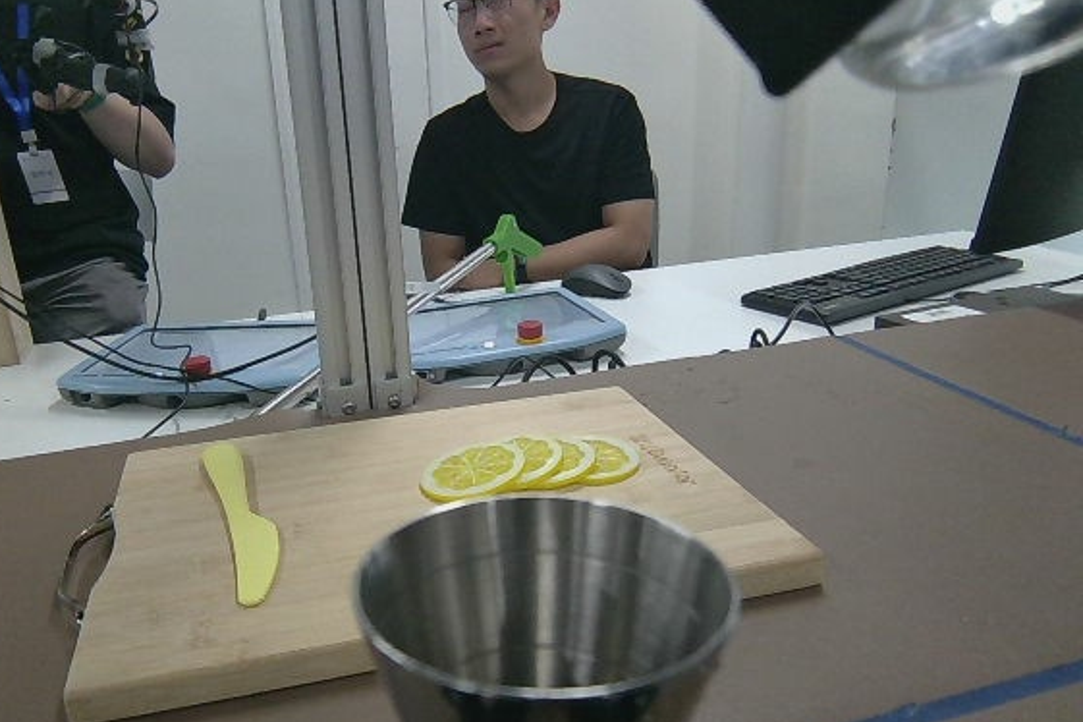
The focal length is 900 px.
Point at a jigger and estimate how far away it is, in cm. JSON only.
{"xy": [545, 634], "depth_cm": 14.3}
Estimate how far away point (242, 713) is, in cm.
35.4
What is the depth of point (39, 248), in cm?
140.8
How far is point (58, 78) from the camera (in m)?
1.172
